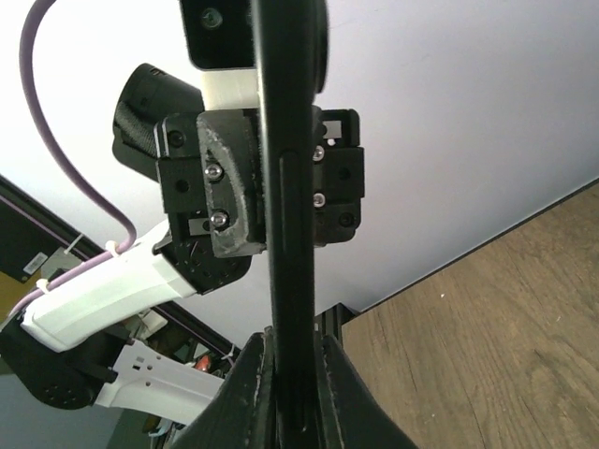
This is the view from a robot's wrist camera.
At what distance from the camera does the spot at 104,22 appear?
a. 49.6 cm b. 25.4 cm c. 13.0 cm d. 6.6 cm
a
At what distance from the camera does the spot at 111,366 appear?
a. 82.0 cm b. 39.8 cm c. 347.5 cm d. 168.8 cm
b
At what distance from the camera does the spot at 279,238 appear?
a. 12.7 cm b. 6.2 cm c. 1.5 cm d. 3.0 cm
b
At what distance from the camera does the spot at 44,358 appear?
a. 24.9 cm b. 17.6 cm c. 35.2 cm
c
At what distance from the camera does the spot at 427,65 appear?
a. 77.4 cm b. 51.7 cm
b
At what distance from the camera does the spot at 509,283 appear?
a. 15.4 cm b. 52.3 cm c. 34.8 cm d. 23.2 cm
b
